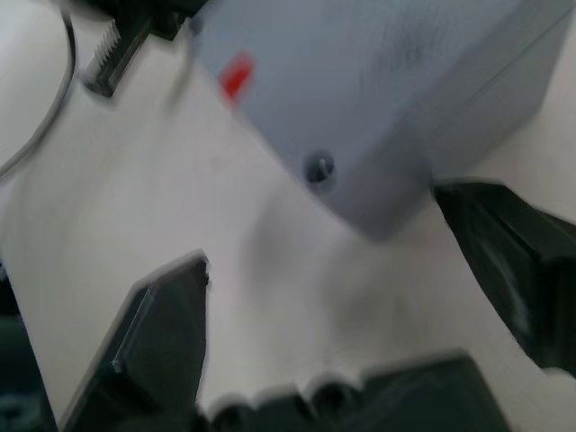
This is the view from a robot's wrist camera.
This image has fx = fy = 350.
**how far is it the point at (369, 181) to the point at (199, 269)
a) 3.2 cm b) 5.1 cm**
b

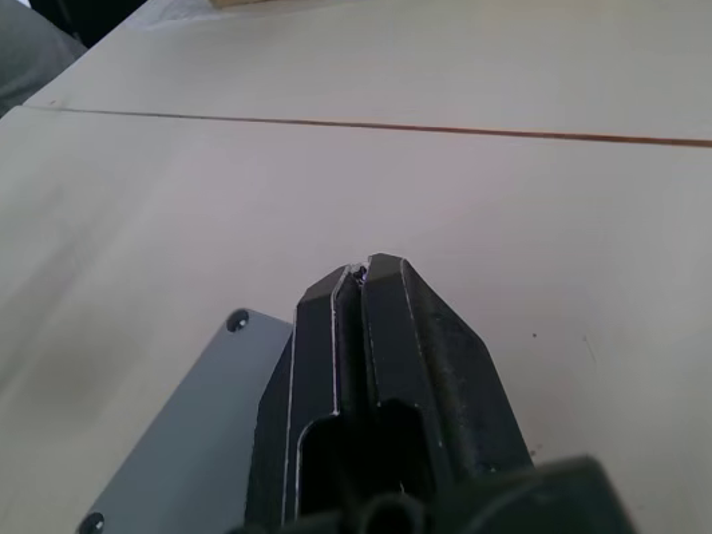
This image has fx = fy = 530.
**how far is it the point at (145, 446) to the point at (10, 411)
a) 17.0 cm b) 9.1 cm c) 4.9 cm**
a

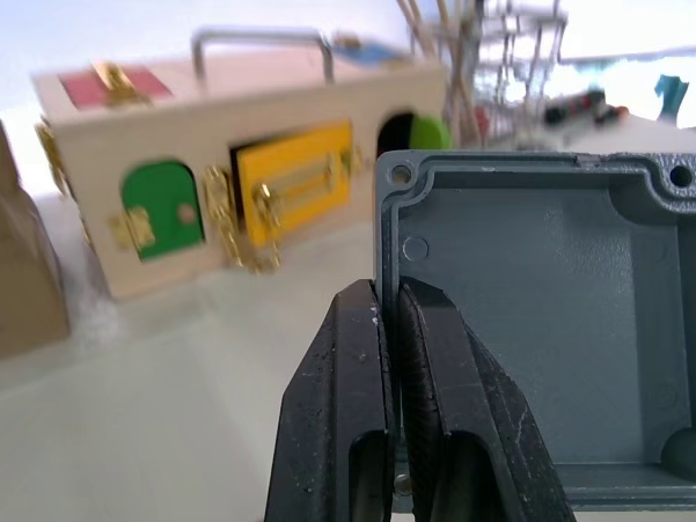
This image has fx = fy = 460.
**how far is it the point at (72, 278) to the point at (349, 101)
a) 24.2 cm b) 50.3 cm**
a

